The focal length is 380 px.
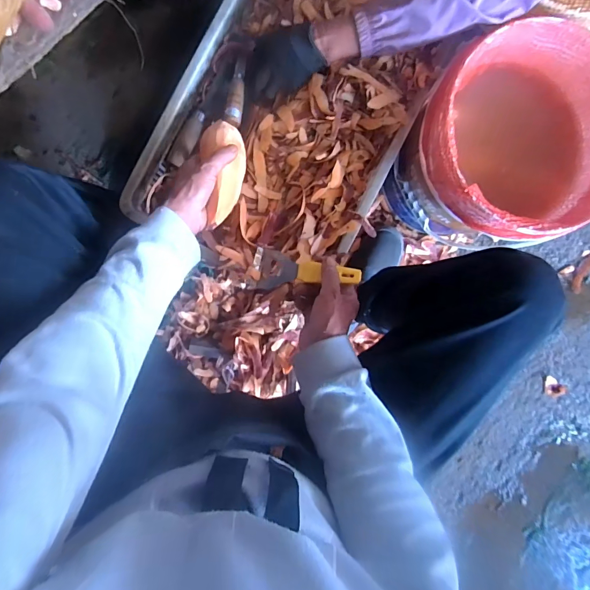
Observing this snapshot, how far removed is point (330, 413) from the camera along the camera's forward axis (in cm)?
43.0

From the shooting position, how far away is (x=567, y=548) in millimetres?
999

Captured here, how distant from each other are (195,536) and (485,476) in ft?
2.996

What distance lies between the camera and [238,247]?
62.8 centimetres

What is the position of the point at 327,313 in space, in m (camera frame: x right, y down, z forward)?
(0.040, 0.021, 0.462)

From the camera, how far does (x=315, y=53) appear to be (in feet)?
1.845

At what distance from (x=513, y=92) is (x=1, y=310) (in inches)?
30.32

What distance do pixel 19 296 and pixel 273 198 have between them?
0.400 metres

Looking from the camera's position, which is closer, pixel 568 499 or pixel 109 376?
pixel 109 376

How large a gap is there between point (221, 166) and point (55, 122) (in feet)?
1.912

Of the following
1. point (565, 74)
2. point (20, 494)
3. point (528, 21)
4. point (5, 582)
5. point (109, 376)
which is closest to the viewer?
point (5, 582)

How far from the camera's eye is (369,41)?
539 millimetres

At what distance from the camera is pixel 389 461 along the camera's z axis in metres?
0.401

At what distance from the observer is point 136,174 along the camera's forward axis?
593 millimetres

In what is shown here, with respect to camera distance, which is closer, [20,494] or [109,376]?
[20,494]

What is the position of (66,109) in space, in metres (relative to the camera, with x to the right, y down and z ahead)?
(-0.512, -0.418, 0.842)

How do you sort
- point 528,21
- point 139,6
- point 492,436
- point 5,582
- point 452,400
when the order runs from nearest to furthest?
point 5,582 → point 452,400 → point 528,21 → point 139,6 → point 492,436

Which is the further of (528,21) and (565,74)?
(565,74)

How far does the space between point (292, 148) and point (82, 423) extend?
51.3cm

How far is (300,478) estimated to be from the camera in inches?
16.19

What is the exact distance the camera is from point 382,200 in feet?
2.794

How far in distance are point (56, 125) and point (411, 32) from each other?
769 mm

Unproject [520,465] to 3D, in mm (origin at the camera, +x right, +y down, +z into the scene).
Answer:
(568, 428, 980)
